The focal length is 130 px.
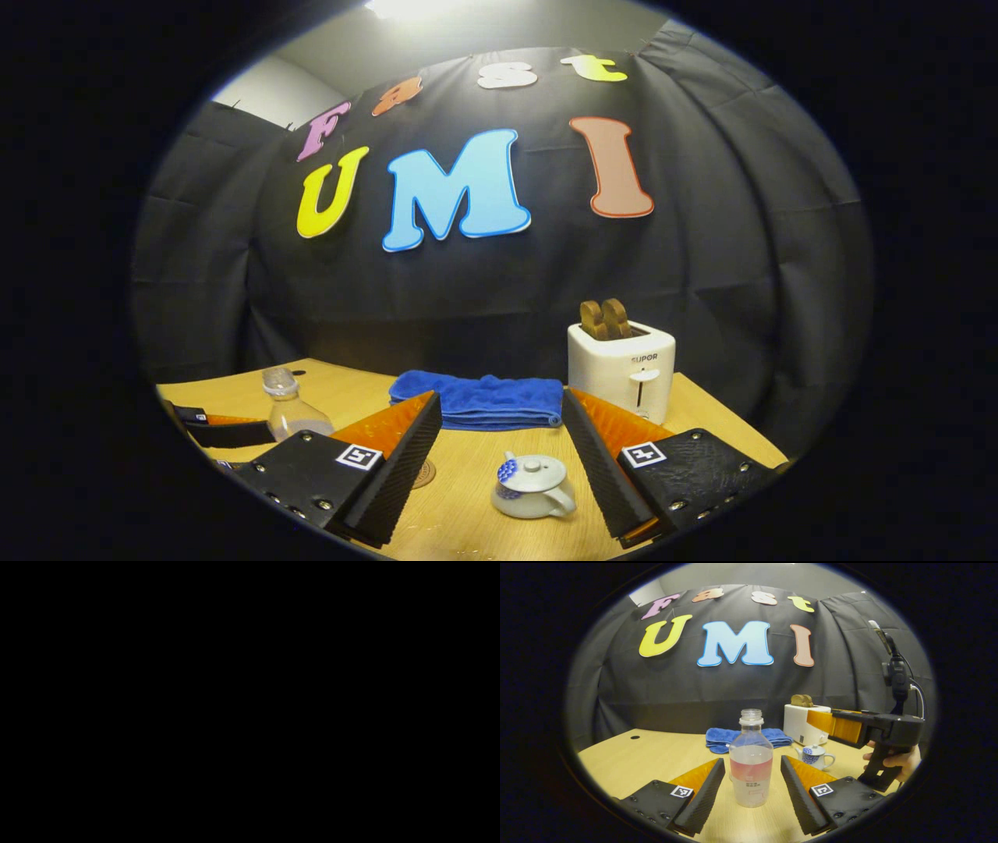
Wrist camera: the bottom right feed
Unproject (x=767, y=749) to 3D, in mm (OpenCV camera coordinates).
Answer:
(24, 64, 155)

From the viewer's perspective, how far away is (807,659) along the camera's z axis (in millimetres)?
583

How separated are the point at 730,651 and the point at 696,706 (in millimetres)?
335

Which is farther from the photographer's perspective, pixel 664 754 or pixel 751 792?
pixel 664 754

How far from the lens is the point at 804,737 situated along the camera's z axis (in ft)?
1.41

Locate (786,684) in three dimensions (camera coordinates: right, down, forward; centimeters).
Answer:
(18.7, -12.2, 59.0)

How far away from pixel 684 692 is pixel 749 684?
0.31 m

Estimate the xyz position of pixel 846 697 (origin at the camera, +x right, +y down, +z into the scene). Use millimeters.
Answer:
(658, -70, 649)

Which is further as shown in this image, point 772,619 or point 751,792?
point 772,619

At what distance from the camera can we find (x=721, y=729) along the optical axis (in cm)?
53.6

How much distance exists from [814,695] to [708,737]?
1.891ft

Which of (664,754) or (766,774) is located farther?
(664,754)

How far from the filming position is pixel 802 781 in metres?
0.08

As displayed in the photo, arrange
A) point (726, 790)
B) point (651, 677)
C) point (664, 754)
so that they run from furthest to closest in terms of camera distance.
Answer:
point (651, 677) > point (664, 754) > point (726, 790)

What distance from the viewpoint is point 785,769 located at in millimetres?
117

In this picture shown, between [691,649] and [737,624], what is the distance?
11.37 inches

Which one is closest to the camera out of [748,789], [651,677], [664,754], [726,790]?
[748,789]

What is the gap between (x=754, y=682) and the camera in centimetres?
56.8

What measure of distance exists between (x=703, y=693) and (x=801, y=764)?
1.737 feet

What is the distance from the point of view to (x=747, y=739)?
15.7 centimetres

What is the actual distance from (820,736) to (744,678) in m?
0.43

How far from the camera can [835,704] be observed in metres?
0.64

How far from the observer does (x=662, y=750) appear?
367mm
